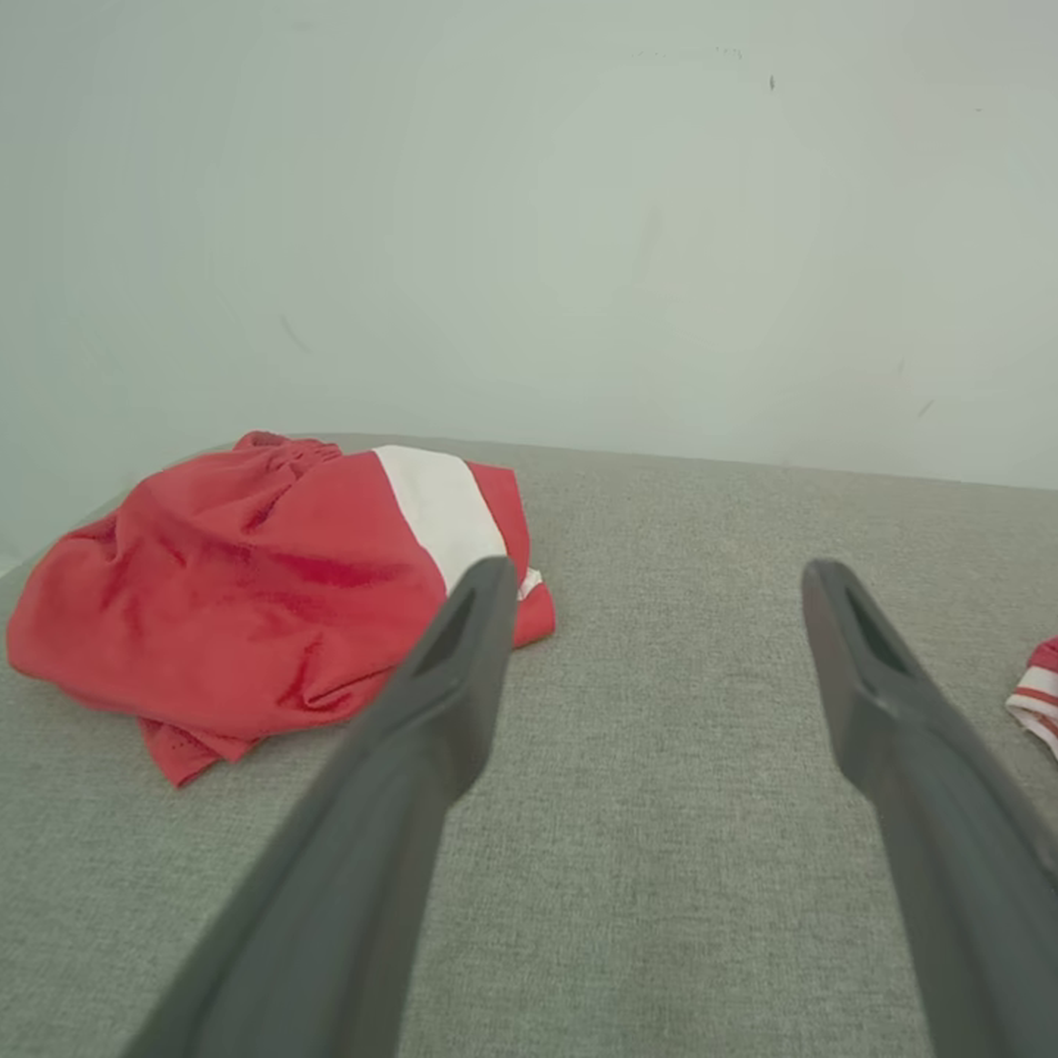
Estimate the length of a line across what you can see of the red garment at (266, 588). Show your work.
Real size ≈ 19.2 cm
Endpoints: (47, 680), (515, 485)
Size in pixels = sqrt((515 - 47)^2 + (680 - 485)^2) = 507 px
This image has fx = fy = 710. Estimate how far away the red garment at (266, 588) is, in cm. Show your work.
Distance = focal length * real size / size in pixels = 710 * 19.2 / 507 = 26.9 cm
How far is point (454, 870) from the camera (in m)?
0.211
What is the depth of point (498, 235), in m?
0.589
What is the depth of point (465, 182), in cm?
57.2
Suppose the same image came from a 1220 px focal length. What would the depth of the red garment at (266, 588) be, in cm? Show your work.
Distance = focal length * real size / size in pixels = 1220 * 19.2 / 507 = 46.2 cm
